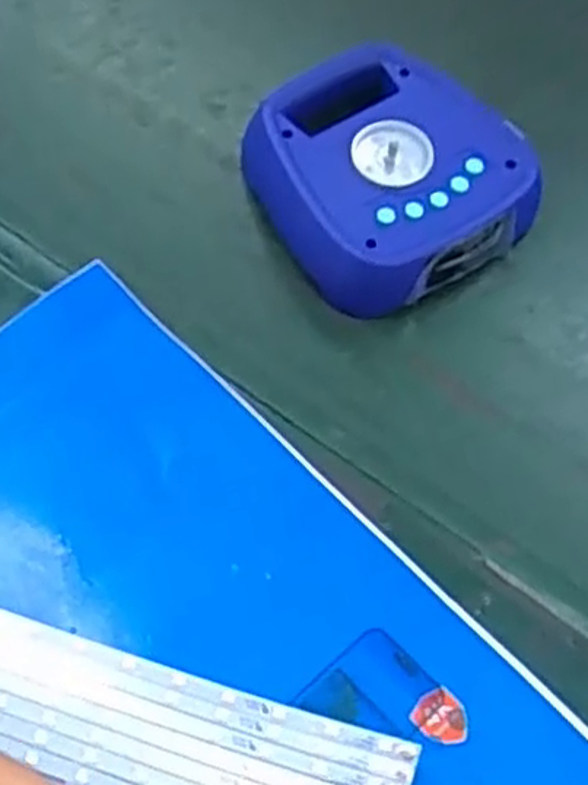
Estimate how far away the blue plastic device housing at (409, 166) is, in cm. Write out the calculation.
Edge pixels: (292, 260), (511, 122)
Real size ≈ 16.8 cm
Size in the image = √((511 - 292)² + (260 - 122)²) = 259 px
Focal length ≈ 940 px
Distance = focal length · real size / size in the image = 940 · 16.8 / 259 = 61.0 cm
